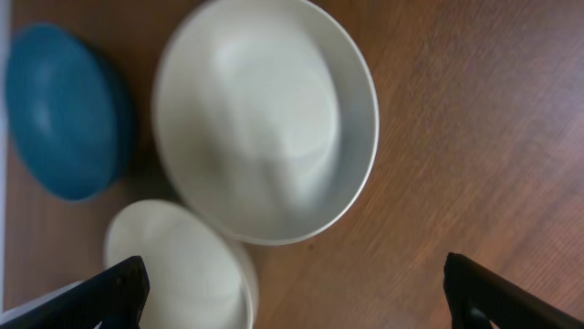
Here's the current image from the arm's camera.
The lateral shift required before the jaws line up with the white bowl @ (266,124) is 2.3 centimeters left.
Along the tool axis, the white bowl @ (266,124) sits beyond the tool tip by 20.2 centimeters.
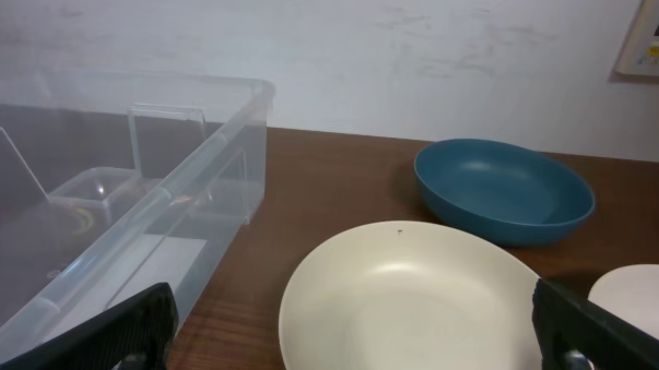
The lateral shift required before the jaws line up with the plate @ (407,299) is 5.2 centimeters right.
Along the tool axis, the plate @ (407,299) sits beyond the tool tip by 16.4 centimeters.
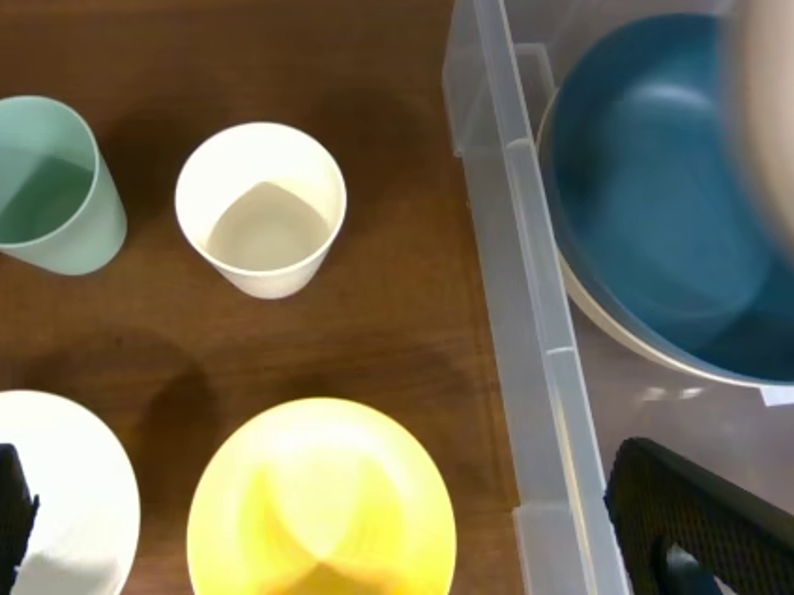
The lateral shift required before the jaws line up with the green cup is 16.8 centimeters left.
Along the tool axis, the green cup sits beyond the tool tip by 24.8 centimeters.
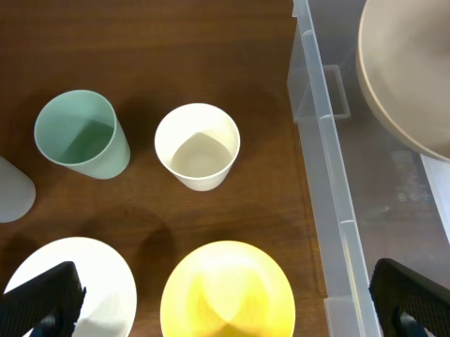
The lateral shift required before the jaws line up with the green cup @ (80,135) is 16.8 centimeters left.
Along the tool axis, the green cup @ (80,135) sits beyond the tool tip by 25.1 centimeters.
